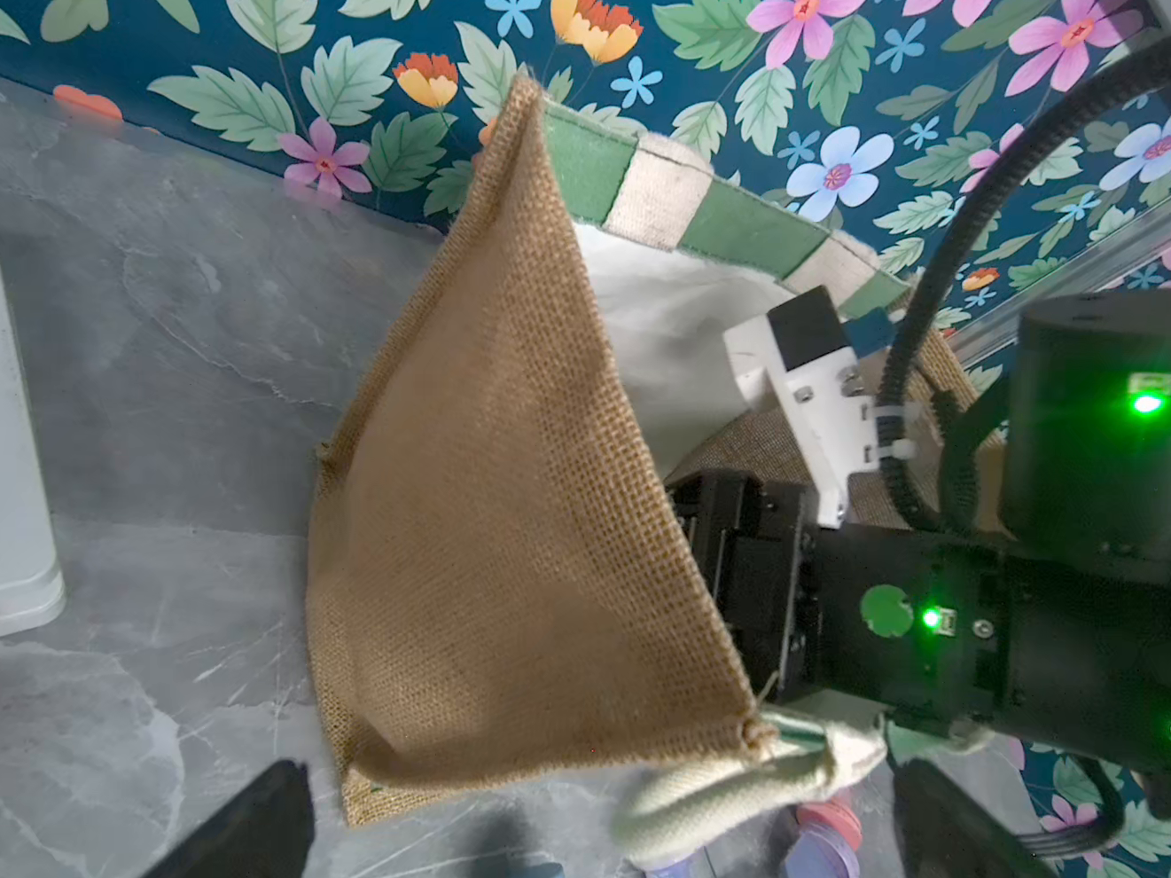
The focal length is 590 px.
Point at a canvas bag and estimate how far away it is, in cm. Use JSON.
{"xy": [519, 638], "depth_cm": 16.5}
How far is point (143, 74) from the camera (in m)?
0.347
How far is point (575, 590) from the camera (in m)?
0.147
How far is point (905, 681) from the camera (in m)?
0.166
